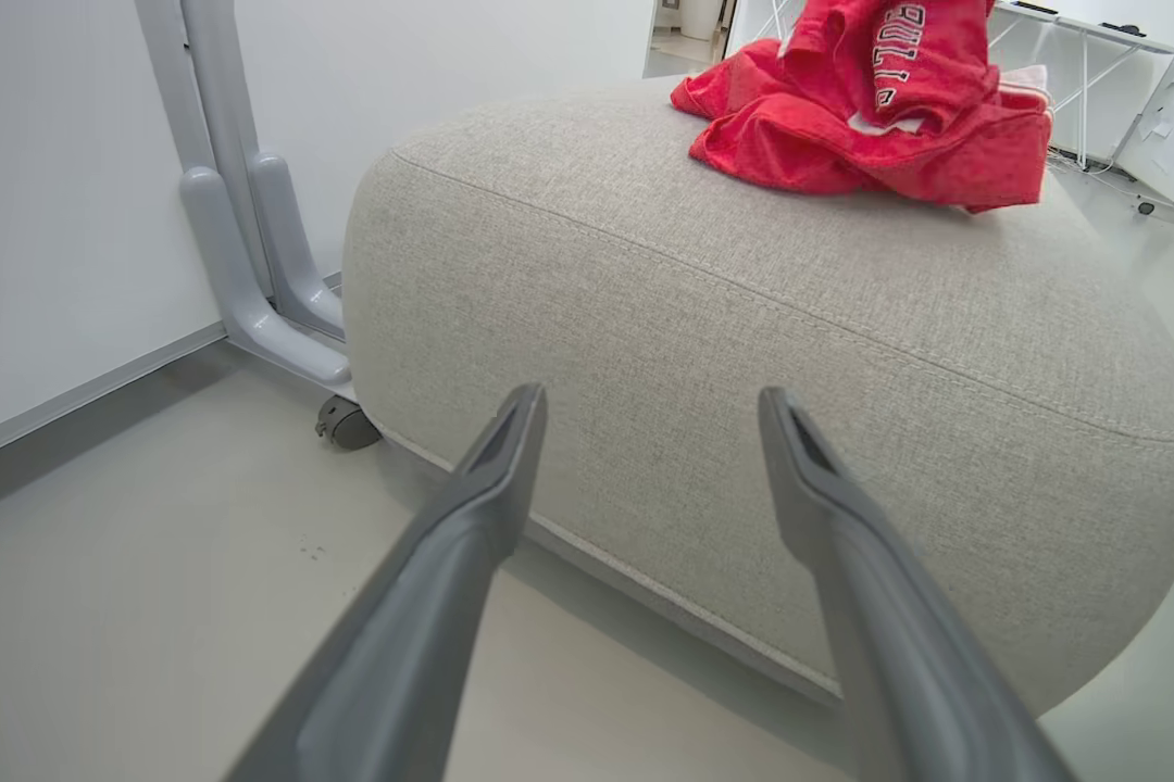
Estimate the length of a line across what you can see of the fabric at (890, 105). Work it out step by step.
Physical span ≈ 23.6 cm
Opposite edges: (675, 105), (1048, 105)
Span in pixels = 1048 - 675 = 373 px
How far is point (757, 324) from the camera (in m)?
0.265
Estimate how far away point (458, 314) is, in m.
0.327
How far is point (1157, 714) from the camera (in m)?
0.456
